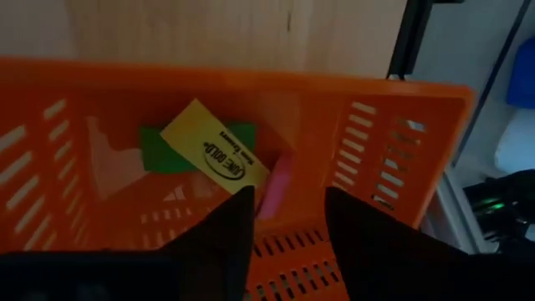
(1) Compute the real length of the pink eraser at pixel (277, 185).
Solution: It's 3.8 cm long.
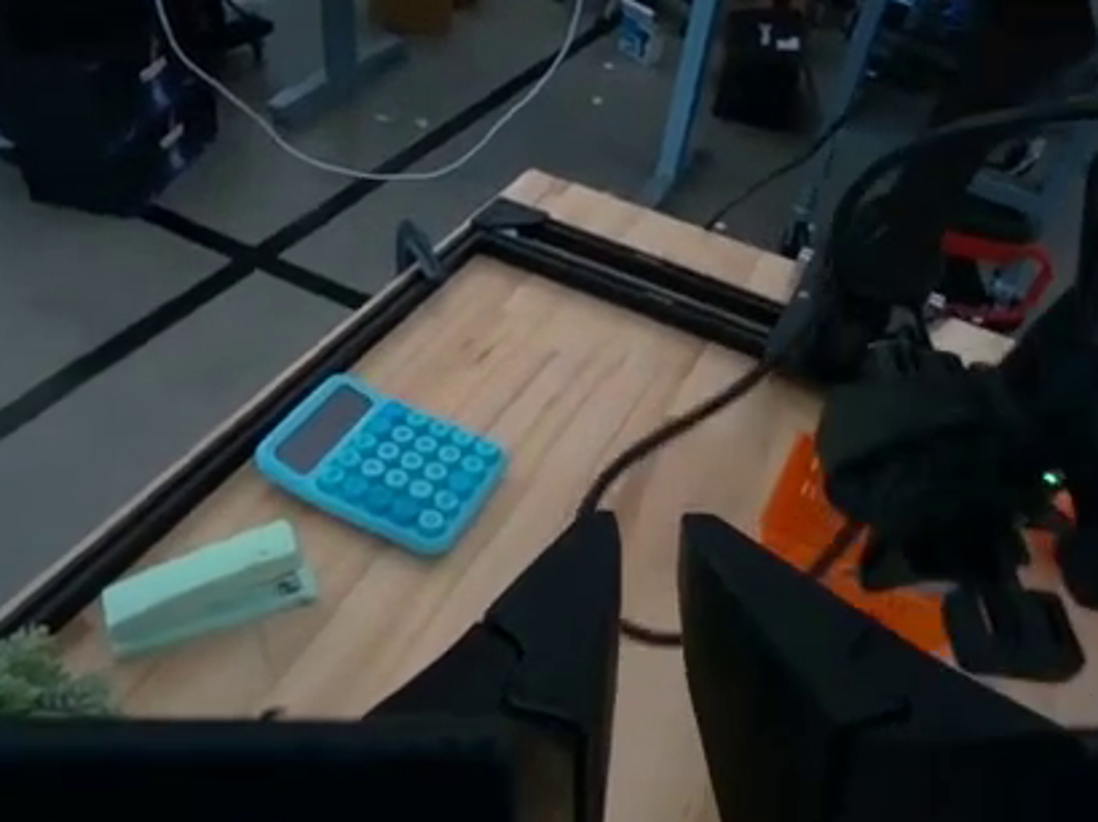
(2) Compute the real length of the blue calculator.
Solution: It's 15.9 cm long.
